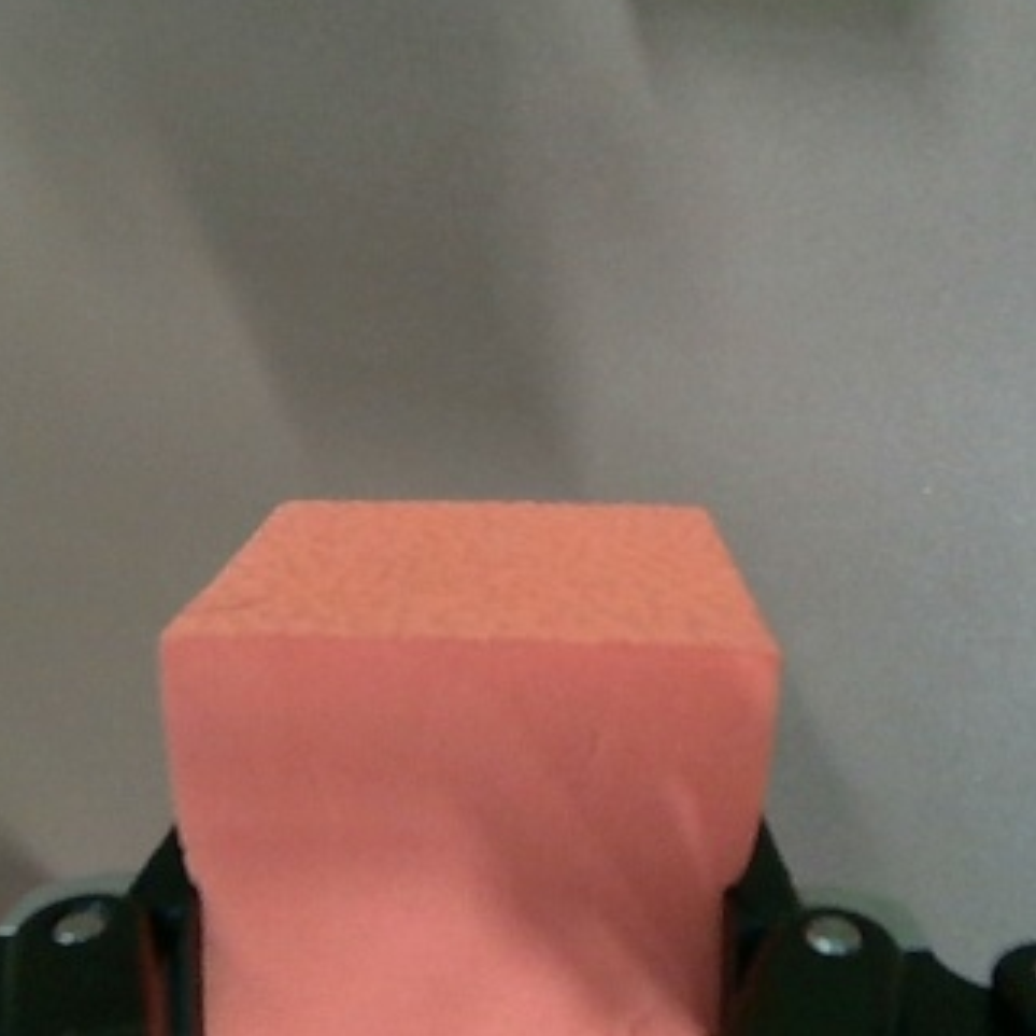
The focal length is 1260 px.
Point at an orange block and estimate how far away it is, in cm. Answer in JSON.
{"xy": [469, 734], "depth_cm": 12.0}
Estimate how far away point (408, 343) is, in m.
0.282
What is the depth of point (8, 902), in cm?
33.6
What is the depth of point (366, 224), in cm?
27.8
